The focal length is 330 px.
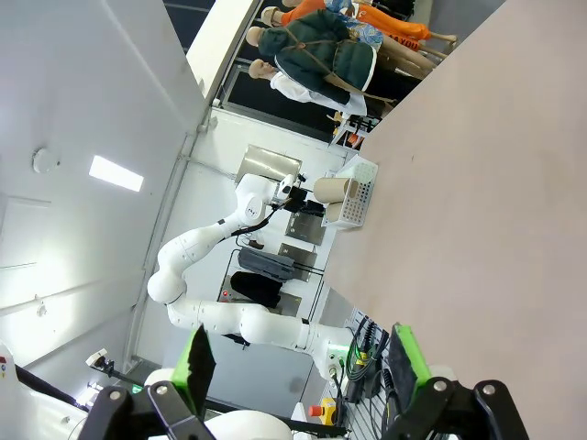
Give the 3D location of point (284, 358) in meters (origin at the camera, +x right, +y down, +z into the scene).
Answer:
(-0.122, 1.542, 3.894)

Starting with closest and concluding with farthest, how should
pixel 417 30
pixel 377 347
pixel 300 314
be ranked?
pixel 377 347
pixel 417 30
pixel 300 314

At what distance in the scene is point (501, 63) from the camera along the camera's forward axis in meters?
0.396

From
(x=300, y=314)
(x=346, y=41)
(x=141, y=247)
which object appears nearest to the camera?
(x=346, y=41)

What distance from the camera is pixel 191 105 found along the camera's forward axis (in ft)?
11.918

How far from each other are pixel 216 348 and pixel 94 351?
1504 millimetres

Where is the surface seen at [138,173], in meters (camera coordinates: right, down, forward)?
(-1.518, -0.570, 2.969)

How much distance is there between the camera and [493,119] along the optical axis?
403 millimetres

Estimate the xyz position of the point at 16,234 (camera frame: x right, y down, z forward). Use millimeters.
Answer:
(-1621, 9, 1463)

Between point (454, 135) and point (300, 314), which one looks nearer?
point (454, 135)

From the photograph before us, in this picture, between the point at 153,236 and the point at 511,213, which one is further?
the point at 153,236

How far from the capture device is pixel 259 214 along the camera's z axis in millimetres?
1125

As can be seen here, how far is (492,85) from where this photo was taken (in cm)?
41.9

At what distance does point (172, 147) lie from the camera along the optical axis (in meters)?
3.654

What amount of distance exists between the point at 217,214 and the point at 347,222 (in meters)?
3.478

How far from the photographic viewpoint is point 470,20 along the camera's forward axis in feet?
7.215

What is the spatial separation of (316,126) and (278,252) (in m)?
1.720

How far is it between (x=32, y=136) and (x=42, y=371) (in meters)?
1.757

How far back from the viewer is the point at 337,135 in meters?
3.321

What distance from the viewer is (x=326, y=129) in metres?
4.236

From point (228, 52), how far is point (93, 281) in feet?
10.244

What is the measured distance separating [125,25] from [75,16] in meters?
0.523

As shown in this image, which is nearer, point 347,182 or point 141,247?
point 347,182
